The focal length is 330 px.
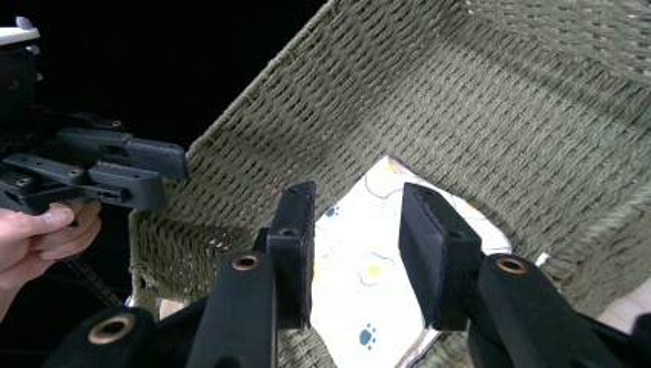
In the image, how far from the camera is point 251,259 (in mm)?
71

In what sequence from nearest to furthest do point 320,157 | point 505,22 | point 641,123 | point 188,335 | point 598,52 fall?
1. point 188,335
2. point 641,123
3. point 598,52
4. point 505,22
5. point 320,157

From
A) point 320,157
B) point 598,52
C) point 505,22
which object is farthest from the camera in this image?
point 320,157

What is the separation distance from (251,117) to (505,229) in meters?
0.23

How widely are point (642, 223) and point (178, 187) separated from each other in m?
0.32

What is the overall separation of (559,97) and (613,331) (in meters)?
0.25

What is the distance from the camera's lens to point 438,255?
3.00 inches

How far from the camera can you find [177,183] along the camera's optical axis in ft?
1.04

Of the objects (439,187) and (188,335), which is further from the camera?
(439,187)

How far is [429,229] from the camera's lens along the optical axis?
3.28 inches

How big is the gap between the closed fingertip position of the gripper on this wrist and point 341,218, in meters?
0.19

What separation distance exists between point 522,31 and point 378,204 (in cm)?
19.5

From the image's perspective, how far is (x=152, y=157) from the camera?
0.708 feet

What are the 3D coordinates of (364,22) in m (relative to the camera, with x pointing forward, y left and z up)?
(0.302, -0.036, 0.147)

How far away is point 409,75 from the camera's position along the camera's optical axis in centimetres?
35.1

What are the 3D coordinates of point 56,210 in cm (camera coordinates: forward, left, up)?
(20.2, 16.4, -1.7)

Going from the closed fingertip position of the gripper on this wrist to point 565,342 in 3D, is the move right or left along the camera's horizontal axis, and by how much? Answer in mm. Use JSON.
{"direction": "right", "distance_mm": 27}

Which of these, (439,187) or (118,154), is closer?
(118,154)

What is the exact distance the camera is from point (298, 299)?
0.07 metres

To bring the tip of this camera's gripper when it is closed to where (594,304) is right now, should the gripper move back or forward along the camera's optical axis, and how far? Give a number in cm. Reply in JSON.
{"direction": "forward", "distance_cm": 5.6}

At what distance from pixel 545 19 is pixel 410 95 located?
12.4 centimetres

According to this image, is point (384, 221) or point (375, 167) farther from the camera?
point (375, 167)

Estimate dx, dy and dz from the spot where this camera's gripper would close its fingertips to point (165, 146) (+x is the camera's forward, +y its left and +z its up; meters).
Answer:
(0.100, 0.111, 0.030)

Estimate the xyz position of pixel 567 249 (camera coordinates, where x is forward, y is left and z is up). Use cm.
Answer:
(11.3, -8.3, -2.2)

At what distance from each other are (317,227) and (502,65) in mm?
221

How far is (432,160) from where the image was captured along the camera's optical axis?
0.956 ft

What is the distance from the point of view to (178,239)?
34.3 centimetres
